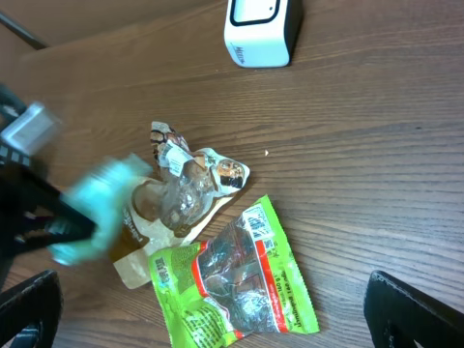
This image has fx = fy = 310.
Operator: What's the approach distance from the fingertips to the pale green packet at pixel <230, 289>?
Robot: approximately 17.5 cm
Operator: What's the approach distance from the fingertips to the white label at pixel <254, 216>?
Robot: approximately 22.6 cm
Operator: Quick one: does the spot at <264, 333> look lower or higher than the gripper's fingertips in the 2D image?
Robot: lower
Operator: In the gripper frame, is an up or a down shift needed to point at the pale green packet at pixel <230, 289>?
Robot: down
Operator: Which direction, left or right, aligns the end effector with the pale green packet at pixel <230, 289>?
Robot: right
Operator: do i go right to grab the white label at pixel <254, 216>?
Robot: yes
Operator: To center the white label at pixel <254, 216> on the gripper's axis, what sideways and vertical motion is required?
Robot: right 4.6 cm and down 11.8 cm
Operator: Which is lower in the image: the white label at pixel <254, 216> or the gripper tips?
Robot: the gripper tips
